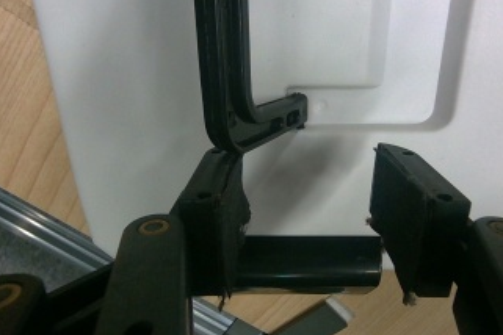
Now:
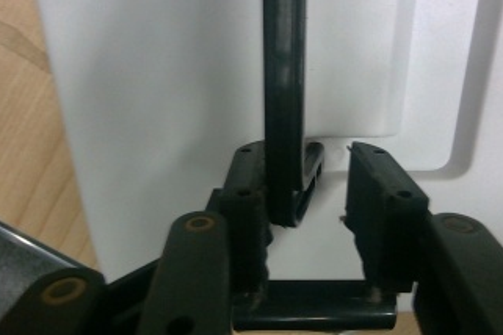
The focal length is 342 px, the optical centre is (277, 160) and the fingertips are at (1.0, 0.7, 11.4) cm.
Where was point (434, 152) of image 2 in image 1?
[417, 105]
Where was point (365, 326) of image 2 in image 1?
[350, 280]
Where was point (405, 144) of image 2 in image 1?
[387, 94]
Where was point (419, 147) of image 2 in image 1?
[402, 98]
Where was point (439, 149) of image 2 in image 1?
[422, 102]
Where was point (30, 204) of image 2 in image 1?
[19, 164]
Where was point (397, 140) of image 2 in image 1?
[380, 90]
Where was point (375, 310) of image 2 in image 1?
[361, 268]
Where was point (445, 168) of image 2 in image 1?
[429, 121]
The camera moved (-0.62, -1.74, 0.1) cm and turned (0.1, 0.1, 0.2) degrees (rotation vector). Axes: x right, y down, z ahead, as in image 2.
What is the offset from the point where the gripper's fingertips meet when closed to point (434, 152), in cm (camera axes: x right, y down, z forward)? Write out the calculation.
Match in image 1: (417, 105)
Lens distortion: small
Corrected for the turn = (417, 105) rotated by (-0.1, -0.1, -0.2) degrees = (416, 105)
Parallax in y = 105 - 152 = -47 px
Pixels from centre = 105 - 160 = -55 px
Depth = (focal length × move down - pixels from centre × move ahead) / parallax = (342 × (-1.74) - (-55) × 0.1) / (-47) = (-595.08 - (-5.5)) / (-47) = -589.58 / (-47) = 12.5 cm
Right of the camera = (x - centre x) × depth / focal length = (434 - 277) × 12.5 / 342 = 5.7 cm
Down from the camera = (y - centre y) × depth / focal length = (152 - 160) × 12.5 / 342 = -0.3 cm
Offset = (right, down, depth) - fingertips = (5.7, -0.3, 12.5) - (1.0, 0.7, 11.4) = (4.7, -1.0, 1.1) cm
If I closed now, would that point be between the fingertips? maybe
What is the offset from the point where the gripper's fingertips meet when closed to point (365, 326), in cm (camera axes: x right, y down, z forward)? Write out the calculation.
Match in image 1: (350, 280)
Lens distortion: small
Corrected for the turn = (350, 280) rotated by (-0.1, -0.1, -0.2) degrees = (350, 280)
Parallax in y = 280 - 326 = -46 px
Pixels from centre = 280 - 160 = 120 px
Depth = (focal length × move down - pixels from centre × move ahead) / parallax = (342 × (-1.74) - 120 × 0.1) / (-46) = (-595.08 - 12) / (-46) = -607.08 / (-46) = 13.2 cm
Right of the camera = (x - centre x) × depth / focal length = (365 - 277) × 13.2 / 342 = 3.4 cm
Down from the camera = (y - centre y) × depth / focal length = (326 - 160) × 13.2 / 342 = 6.4 cm
Offset = (right, down, depth) - fingertips = (3.4, 6.4, 13.2) - (1.0, 0.7, 11.4) = (2.4, 5.7, 1.8) cm
If I closed now, would that point be between the fingertips? no
